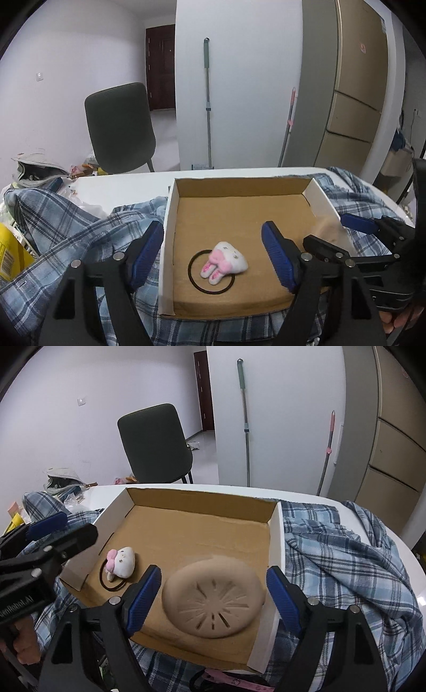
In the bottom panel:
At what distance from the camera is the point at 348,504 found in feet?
0.804

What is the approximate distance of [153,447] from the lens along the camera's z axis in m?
0.845

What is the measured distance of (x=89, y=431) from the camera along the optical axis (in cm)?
114.3

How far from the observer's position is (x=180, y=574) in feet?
0.331

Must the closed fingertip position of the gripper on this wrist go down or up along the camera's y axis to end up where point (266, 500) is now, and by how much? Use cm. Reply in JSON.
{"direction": "up", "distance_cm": 6.5}

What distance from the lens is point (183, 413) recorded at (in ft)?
8.921

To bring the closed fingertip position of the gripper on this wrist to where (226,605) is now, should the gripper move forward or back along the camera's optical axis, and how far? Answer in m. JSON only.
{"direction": "back", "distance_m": 0.024}

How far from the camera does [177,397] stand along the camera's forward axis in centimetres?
237.1

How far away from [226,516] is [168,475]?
90.6 cm

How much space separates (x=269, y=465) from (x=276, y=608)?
1.237 m

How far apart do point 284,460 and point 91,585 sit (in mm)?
1292

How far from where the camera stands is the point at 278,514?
0.178 metres

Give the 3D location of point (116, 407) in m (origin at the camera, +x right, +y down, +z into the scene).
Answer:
(-1.147, -1.401, 1.331)

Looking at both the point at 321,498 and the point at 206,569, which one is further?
the point at 321,498

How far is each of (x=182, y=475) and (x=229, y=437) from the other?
1.529ft

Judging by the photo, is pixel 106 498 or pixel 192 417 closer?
pixel 106 498

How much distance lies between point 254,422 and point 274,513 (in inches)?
42.18

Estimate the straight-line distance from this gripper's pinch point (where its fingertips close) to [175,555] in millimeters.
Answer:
83

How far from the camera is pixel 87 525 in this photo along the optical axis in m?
0.100

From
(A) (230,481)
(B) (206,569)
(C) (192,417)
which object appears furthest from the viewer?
(C) (192,417)

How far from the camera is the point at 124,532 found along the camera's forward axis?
23.2cm

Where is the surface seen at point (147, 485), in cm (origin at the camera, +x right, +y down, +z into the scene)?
(-14.9, -8.7, 35.2)

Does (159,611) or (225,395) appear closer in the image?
(159,611)

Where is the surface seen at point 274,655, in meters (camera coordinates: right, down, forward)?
(0.057, 0.121, 0.106)

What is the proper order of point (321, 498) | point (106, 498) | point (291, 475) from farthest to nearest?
point (291, 475) > point (106, 498) > point (321, 498)

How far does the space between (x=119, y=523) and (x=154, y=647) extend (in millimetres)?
205

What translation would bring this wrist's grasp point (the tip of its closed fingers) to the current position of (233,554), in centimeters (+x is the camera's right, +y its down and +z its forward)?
(2.5, 0.0, 6.2)
